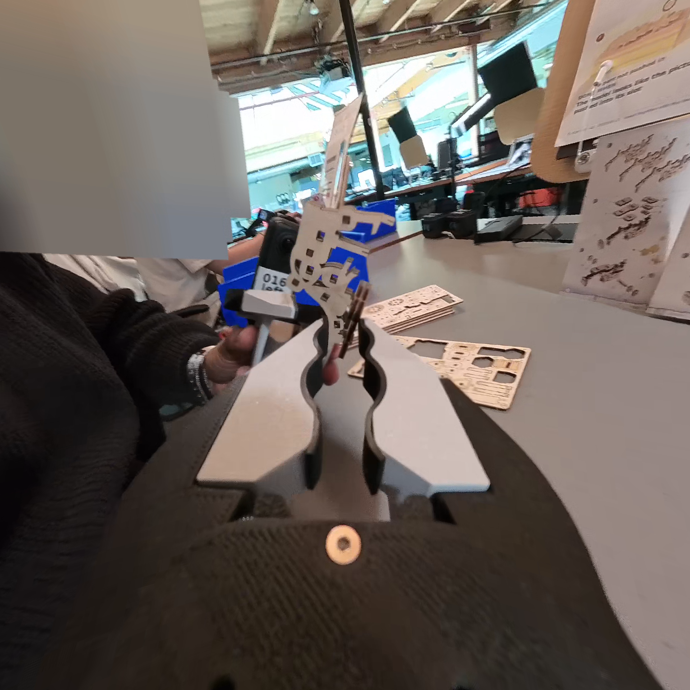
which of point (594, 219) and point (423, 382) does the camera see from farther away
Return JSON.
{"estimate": "point (594, 219)"}
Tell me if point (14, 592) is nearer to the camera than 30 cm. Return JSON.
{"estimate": true}
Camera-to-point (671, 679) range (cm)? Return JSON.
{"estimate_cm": 10.5}
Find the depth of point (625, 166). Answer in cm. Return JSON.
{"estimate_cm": 28.4}
